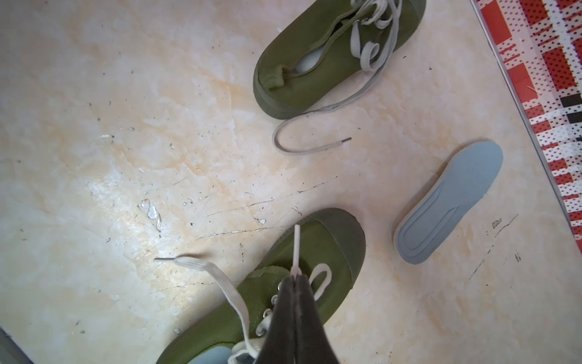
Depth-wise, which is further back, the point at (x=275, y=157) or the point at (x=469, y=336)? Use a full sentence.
In terms of distance to the camera, between the point at (x=275, y=157) and the point at (x=469, y=336) the larger belongs to the point at (x=469, y=336).
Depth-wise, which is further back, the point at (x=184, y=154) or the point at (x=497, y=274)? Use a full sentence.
In terms of distance to the camera, between the point at (x=184, y=154) and the point at (x=497, y=274) the larger belongs to the point at (x=497, y=274).
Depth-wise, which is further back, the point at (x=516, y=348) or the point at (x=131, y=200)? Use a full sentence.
In terms of distance to the camera, between the point at (x=516, y=348) and the point at (x=131, y=200) the larger belongs to the point at (x=516, y=348).
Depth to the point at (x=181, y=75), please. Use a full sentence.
The point at (x=181, y=75) sits 227 millimetres from the camera.
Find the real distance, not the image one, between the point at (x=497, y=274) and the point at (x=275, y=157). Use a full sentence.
distance from the point at (x=497, y=274) to the point at (x=275, y=157) is roughly 410 millimetres
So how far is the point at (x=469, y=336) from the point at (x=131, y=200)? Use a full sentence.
The distance of the point at (x=469, y=336) from the point at (x=131, y=200) is about 508 millimetres.
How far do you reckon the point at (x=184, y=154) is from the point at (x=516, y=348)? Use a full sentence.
As the crow flies, the point at (x=184, y=154) to the point at (x=516, y=348) is 592 millimetres.
